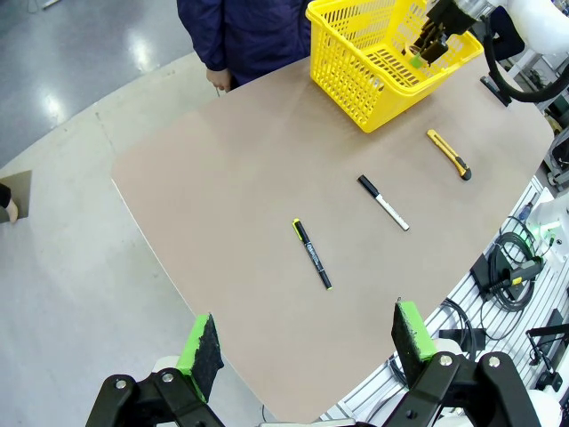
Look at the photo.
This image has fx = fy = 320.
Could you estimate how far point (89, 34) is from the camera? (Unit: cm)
Somewhere near 177.9 centimetres.
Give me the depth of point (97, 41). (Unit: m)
Maybe 1.760 metres.
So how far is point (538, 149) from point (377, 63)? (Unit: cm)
Just about 57.1 centimetres.
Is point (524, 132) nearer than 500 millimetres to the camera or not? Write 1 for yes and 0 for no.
0
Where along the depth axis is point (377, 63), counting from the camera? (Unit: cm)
Maybe 72.1 centimetres.
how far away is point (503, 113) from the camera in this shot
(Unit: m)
Point (503, 113) sits about 0.763 metres away.
